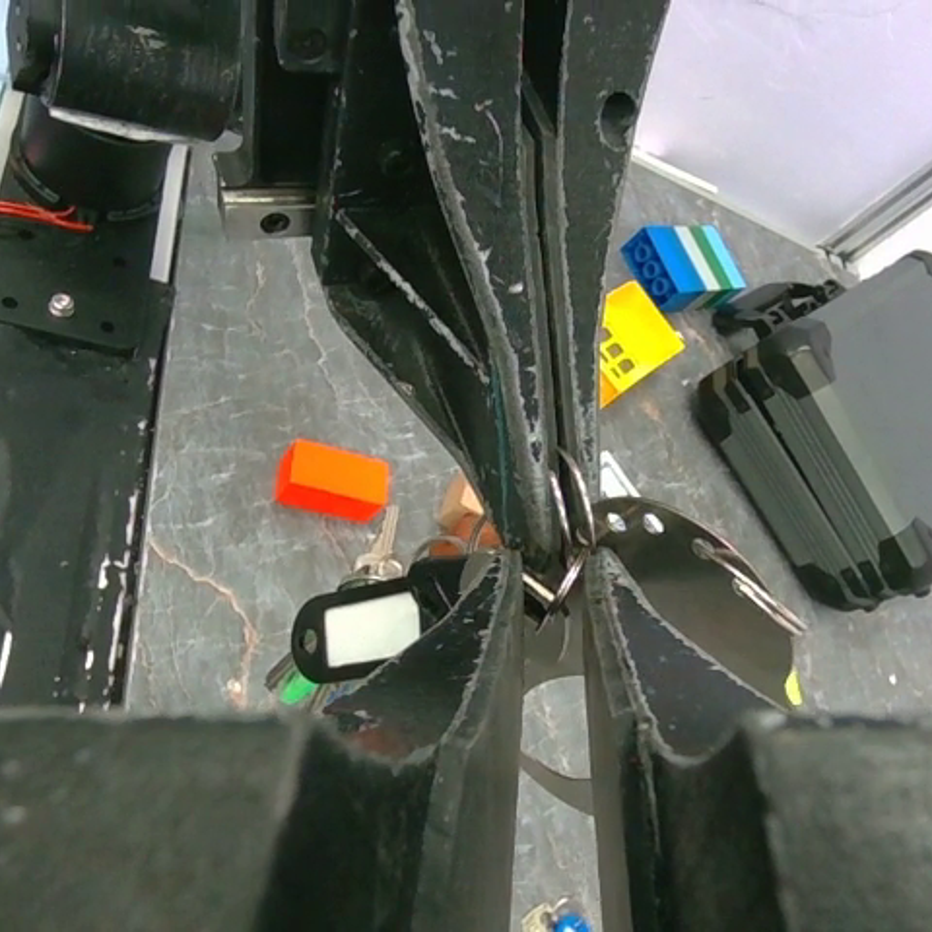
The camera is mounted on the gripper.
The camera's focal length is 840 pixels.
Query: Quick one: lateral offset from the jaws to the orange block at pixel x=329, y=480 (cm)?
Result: The left/right gap between the gripper fingers and the orange block at pixel x=329, y=480 measures 11.5cm to the left.
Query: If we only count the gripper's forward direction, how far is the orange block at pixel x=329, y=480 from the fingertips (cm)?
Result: Along the gripper's pointing direction, the orange block at pixel x=329, y=480 lies ahead of the fingertips by 17.7cm.
